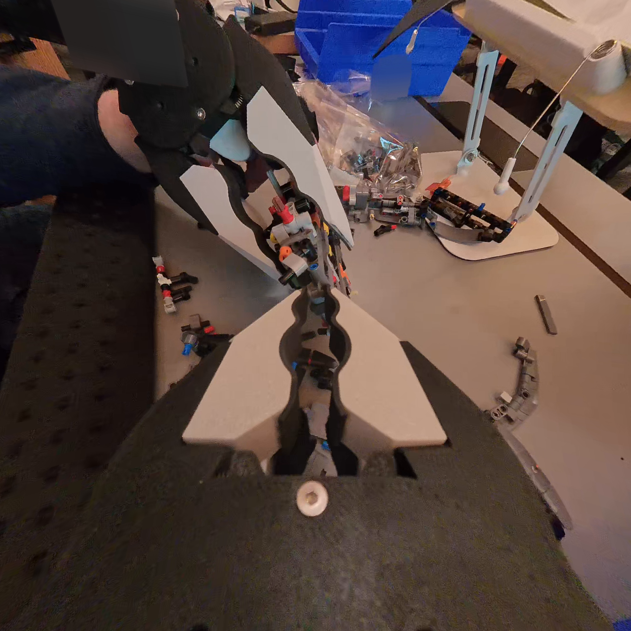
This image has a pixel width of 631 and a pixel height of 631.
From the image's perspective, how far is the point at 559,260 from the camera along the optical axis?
329mm

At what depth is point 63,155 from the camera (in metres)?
0.245

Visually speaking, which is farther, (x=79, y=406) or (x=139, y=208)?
(x=139, y=208)

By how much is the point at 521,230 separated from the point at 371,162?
0.712 ft

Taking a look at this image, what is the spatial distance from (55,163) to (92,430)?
0.252 m

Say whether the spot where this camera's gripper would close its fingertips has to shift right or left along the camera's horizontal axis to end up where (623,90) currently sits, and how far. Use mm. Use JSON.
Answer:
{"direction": "right", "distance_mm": 207}

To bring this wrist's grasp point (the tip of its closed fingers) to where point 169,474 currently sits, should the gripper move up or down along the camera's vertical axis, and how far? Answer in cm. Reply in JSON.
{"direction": "down", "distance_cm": 4.9}

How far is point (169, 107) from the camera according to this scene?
0.495 feet

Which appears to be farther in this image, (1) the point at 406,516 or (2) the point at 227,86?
(2) the point at 227,86

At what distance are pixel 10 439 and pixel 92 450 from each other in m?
0.053

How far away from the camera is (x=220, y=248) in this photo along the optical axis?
297mm

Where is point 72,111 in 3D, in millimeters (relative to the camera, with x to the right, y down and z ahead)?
(-207, -173, 225)

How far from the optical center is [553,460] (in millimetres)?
207

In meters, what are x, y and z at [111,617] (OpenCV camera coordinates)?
(-0.028, 0.042, 0.037)

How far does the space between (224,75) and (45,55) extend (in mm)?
727

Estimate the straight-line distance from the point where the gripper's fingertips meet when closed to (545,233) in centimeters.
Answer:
37.2

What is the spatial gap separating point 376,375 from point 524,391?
0.730ft

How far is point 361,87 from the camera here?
40.8 centimetres

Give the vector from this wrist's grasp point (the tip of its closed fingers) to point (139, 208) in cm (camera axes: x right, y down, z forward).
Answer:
(-19.7, -10.4, 14.3)

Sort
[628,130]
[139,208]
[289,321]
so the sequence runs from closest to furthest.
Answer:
[289,321]
[628,130]
[139,208]

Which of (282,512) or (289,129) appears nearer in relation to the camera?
(282,512)

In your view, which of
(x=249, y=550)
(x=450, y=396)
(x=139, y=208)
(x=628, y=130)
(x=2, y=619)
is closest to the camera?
(x=249, y=550)

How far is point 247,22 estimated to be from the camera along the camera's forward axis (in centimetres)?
57.6

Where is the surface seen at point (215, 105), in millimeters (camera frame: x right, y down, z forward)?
(-56, -118, 148)

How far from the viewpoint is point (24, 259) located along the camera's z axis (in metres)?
0.351

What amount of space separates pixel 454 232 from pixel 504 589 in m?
0.352

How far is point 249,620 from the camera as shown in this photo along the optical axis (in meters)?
0.037
